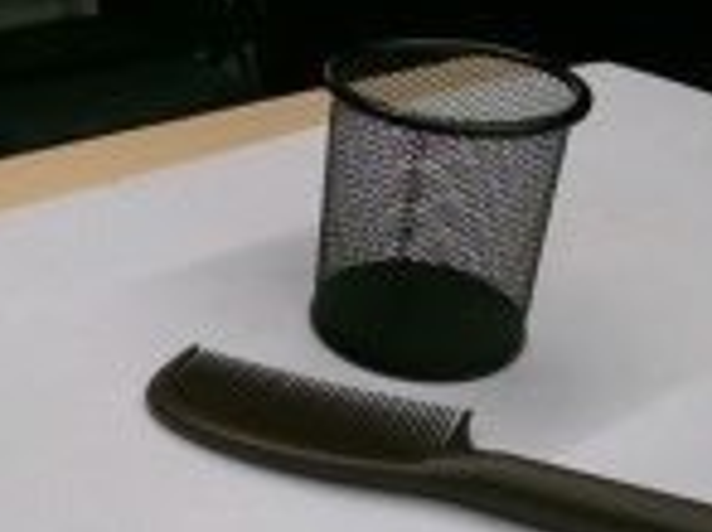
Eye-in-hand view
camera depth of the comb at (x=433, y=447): 33.4cm
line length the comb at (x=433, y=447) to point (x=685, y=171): 31.4cm
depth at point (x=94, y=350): 37.8cm
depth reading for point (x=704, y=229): 52.3cm
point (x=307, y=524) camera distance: 30.8cm
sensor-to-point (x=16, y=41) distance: 135.7cm
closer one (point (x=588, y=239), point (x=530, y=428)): point (x=530, y=428)
